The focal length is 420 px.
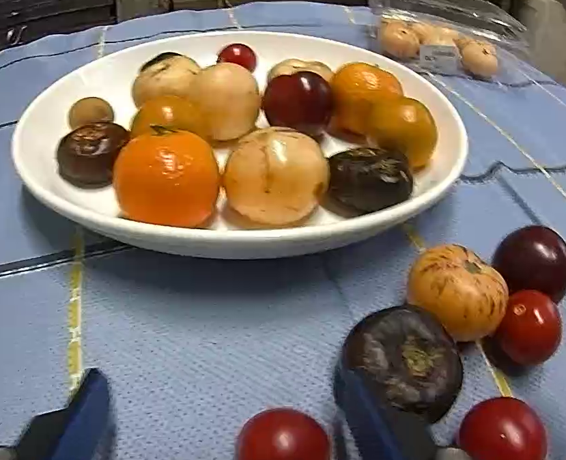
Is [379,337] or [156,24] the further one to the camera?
[156,24]

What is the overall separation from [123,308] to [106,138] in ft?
0.300

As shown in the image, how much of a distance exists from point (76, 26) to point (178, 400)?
1280mm

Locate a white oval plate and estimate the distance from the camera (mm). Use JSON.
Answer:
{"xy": [64, 205], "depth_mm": 145}

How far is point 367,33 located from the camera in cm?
46.6

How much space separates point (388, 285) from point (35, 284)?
156 millimetres

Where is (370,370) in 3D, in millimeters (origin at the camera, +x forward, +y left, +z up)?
(121, -27, -42)

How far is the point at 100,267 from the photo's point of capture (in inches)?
6.75

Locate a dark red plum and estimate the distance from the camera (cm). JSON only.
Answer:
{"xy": [533, 263], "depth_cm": 15.5}

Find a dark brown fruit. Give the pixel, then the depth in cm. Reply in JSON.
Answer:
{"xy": [403, 362], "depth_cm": 12.4}

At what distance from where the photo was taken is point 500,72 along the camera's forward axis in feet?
1.344

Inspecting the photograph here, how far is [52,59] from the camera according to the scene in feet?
1.234

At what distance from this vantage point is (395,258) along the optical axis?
0.190 metres

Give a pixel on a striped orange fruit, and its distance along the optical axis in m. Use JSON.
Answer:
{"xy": [458, 292], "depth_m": 0.140}

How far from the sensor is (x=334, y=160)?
18.9 centimetres

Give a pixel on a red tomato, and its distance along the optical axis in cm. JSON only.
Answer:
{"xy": [280, 454], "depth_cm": 10.0}

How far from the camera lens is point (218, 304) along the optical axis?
0.535 ft

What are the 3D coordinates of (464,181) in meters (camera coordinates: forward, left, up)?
(0.243, -0.113, 0.031)

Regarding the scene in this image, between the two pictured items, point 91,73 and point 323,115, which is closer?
point 323,115

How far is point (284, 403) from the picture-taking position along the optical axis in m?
0.134

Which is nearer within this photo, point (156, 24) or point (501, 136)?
point (501, 136)

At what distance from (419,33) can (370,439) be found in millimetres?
435
